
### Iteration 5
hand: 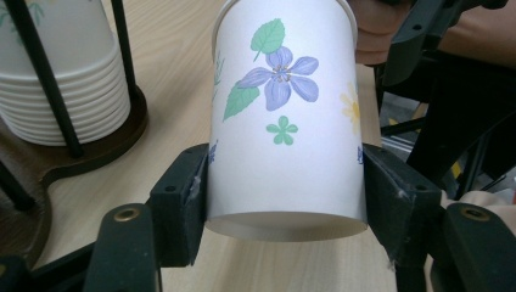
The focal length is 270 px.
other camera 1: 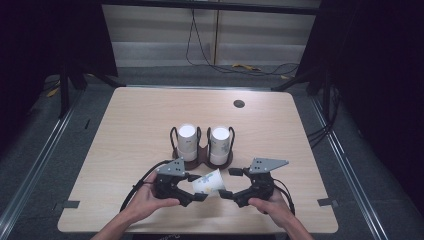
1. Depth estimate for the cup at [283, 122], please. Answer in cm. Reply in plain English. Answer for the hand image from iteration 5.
Its depth is about 6.9 centimeters.
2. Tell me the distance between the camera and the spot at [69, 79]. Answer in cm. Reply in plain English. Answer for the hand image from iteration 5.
Somewhere near 13.7 centimeters.

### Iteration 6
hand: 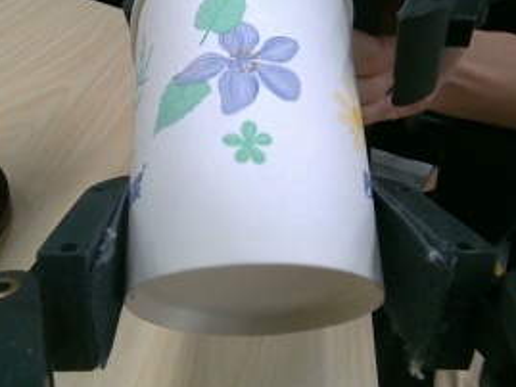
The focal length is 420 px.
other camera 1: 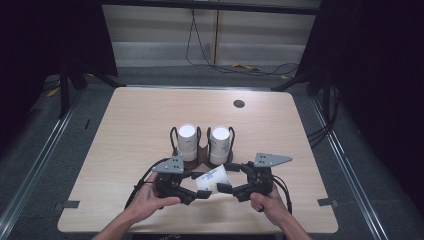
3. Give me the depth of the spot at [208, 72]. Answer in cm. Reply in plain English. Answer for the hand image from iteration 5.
Roughly 27.5 centimeters from the viewpoint.
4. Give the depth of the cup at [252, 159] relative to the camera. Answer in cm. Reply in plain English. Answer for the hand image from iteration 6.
Close to 7.3 centimeters.
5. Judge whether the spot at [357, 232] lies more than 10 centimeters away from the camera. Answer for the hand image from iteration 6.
No.
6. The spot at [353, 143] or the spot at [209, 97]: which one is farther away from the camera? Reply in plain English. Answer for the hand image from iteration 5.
I'd go with the spot at [209, 97].
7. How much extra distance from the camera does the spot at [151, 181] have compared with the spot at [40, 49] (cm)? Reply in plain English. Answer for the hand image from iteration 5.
Roughly 6.3 centimeters farther from the camera.
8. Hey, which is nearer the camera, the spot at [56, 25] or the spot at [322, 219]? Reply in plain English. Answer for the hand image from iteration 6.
The nearer one is the spot at [322, 219].
